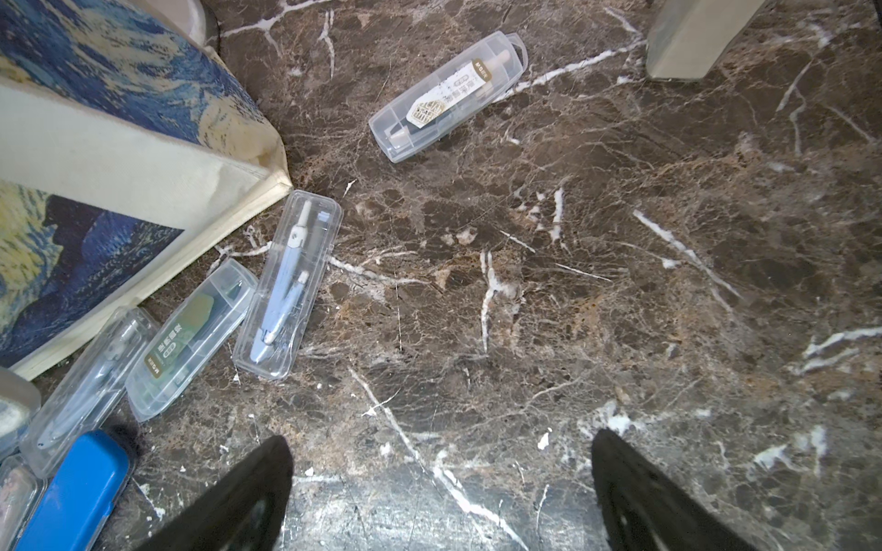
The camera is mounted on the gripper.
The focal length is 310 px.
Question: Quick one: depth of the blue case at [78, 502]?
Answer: 239 mm

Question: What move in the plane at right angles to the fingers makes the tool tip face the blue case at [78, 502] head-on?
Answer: 282 mm to the left, then 167 mm down

